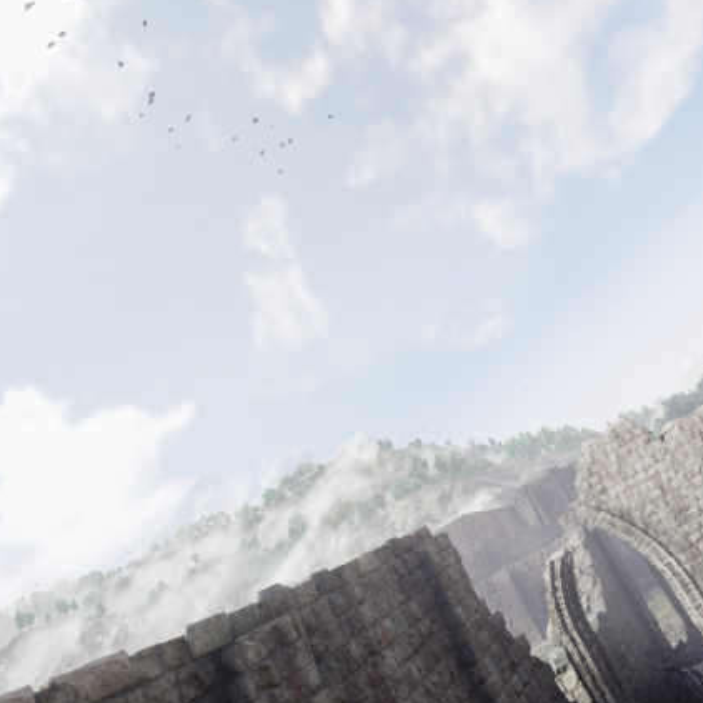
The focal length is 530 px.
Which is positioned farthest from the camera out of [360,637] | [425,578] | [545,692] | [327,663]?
[545,692]

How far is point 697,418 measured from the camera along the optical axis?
499 inches

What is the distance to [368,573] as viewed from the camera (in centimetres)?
1059

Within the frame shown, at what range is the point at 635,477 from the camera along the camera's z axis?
528 inches

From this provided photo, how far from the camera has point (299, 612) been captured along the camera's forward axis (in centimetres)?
888

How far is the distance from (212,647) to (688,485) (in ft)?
38.0

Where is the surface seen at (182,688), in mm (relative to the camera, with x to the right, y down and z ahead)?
(-1959, 4104, 7006)

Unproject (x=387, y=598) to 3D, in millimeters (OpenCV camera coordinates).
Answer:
(799, 4828, 10562)

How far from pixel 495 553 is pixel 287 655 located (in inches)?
2145

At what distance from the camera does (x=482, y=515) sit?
190 ft

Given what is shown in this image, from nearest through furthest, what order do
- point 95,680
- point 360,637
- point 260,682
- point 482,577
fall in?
1. point 95,680
2. point 260,682
3. point 360,637
4. point 482,577

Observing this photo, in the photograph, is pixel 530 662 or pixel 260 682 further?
pixel 530 662

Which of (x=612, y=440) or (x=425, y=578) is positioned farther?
(x=612, y=440)

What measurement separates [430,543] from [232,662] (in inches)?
231

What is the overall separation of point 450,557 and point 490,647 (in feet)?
6.52

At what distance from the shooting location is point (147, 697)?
263 inches

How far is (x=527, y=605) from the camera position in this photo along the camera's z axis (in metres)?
35.5

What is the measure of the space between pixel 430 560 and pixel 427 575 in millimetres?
322

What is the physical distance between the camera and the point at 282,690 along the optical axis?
7553 mm

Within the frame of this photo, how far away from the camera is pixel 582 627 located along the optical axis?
45.8 ft

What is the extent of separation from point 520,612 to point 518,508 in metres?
31.0

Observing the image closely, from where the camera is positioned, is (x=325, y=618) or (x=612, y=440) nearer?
(x=325, y=618)

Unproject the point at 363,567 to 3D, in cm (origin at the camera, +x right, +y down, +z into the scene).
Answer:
(35, 421, 1058)
